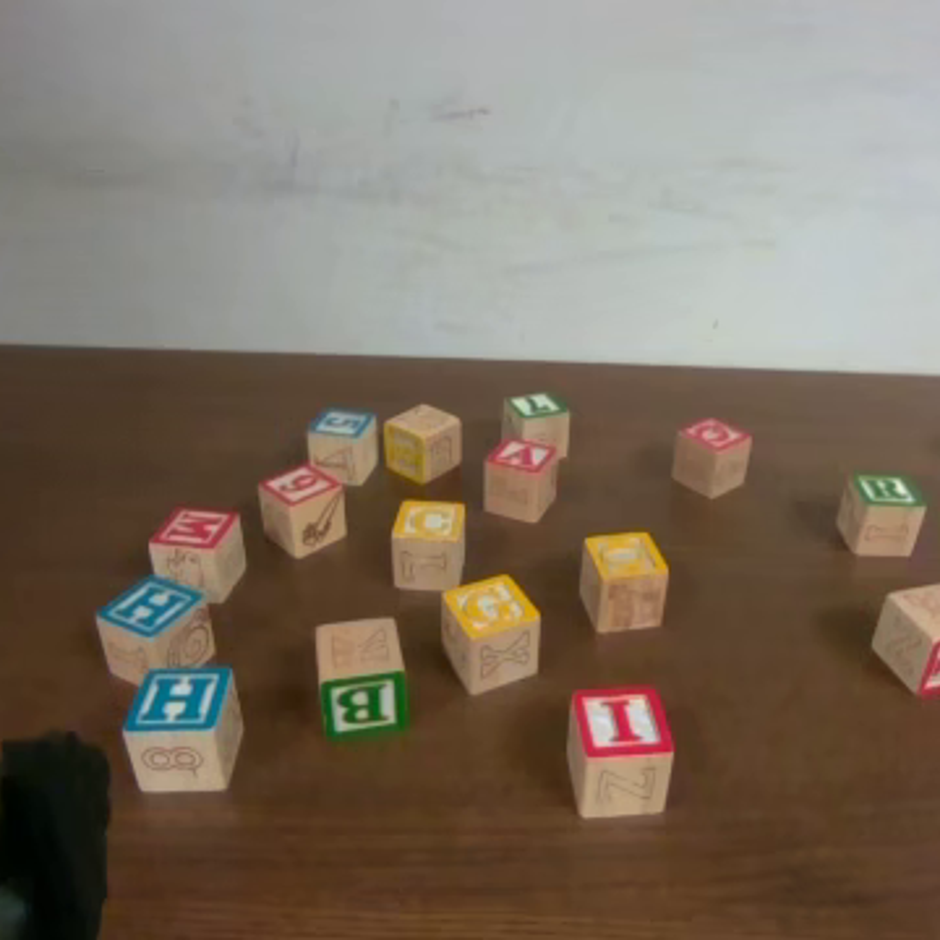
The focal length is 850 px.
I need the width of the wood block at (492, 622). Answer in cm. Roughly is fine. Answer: 4 centimeters
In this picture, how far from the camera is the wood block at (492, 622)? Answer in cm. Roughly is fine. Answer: 33 centimeters
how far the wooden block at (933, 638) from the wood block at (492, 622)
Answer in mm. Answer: 173 millimeters
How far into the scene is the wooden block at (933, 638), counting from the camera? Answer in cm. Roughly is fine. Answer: 33 centimeters
